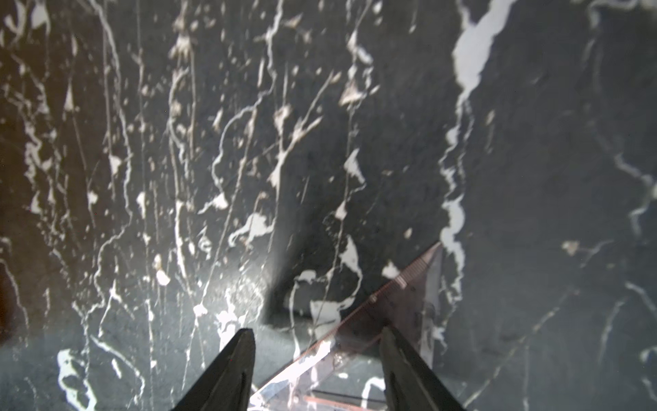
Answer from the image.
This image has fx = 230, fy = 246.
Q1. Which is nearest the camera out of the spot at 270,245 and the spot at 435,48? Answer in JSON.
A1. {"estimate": "spot at 435,48"}

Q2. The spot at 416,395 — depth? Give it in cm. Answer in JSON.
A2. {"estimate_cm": 6.3}

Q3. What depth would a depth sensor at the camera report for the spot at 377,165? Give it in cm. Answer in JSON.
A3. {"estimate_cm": 8.6}

